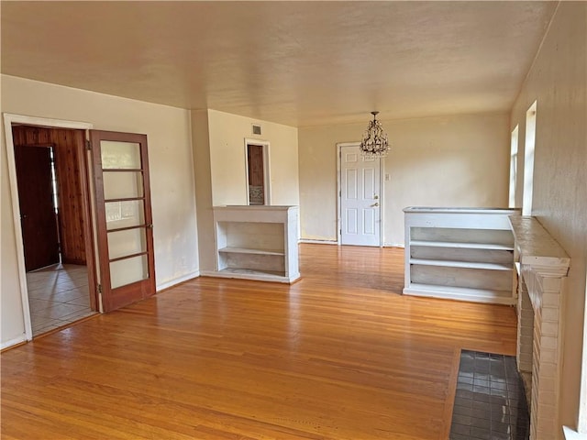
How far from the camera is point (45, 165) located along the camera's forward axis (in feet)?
23.6

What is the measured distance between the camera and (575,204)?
69.2 inches

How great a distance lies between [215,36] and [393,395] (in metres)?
2.76

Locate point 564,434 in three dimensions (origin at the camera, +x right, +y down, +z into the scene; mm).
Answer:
(1080, 853, 1639)

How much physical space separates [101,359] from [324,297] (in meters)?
2.60

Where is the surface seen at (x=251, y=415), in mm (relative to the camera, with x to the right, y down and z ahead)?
(-268, 1256, 2639)

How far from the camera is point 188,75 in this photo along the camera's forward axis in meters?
3.91

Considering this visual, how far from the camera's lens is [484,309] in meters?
4.55

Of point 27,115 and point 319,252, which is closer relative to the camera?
point 27,115

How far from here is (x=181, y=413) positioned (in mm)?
2672

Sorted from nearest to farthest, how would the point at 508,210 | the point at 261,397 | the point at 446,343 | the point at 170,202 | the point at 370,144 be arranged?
the point at 261,397
the point at 446,343
the point at 508,210
the point at 170,202
the point at 370,144

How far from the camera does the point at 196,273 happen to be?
6277mm

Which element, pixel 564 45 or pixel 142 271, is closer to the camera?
pixel 564 45

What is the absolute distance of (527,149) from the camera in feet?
13.2

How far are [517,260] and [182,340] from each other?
3.53m

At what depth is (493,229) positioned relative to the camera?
15.5ft

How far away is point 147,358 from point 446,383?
94.7 inches

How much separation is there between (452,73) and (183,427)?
154 inches

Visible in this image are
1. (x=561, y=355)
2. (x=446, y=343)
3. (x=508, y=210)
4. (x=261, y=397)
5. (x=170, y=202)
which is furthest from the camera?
(x=170, y=202)

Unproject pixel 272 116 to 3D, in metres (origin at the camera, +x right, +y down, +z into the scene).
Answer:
(-0.35, -1.76, 7.00)

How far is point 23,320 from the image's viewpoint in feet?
12.7

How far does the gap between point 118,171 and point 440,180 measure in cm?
558

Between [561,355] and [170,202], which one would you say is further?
[170,202]
